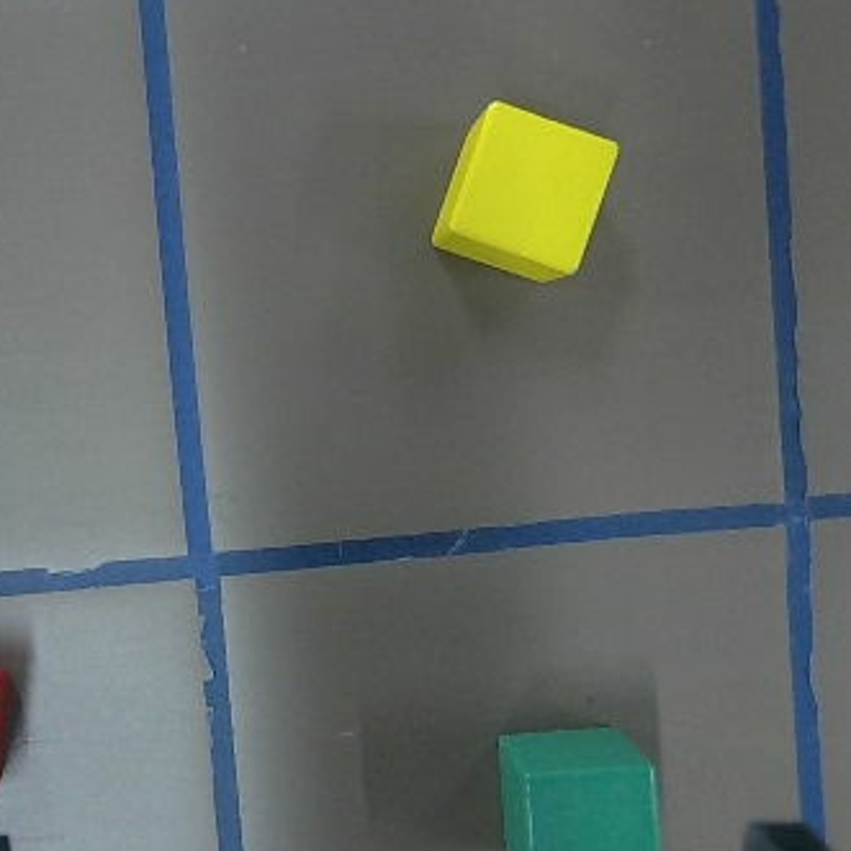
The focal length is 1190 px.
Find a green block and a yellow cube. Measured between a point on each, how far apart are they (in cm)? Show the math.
Green block: pixel (582, 790), depth ≈ 43.4 cm
Yellow cube: pixel (530, 178), depth ≈ 42.4 cm
Gap in the image plane ≈ 22.2 cm
Depth gap = 43.4 - 42.4 = 1.0 cm
Straight-line distance = √(gap in the image plane² + depth gap²) = √(22.2² + 1.0²) = 22.2 cm
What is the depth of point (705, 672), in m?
0.483
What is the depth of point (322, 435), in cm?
47.7
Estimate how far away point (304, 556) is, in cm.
47.9
